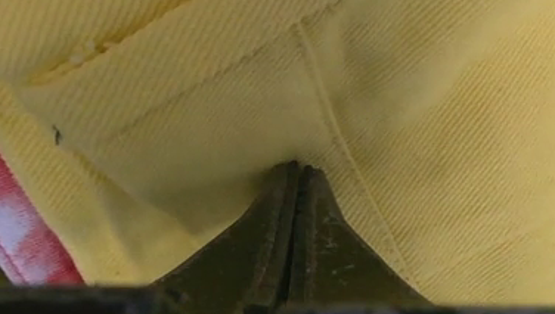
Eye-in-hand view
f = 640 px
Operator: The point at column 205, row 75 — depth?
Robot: approx. 126 mm
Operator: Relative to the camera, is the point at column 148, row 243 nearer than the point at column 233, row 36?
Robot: no
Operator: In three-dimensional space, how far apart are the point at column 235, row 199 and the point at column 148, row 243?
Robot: approx. 23 mm
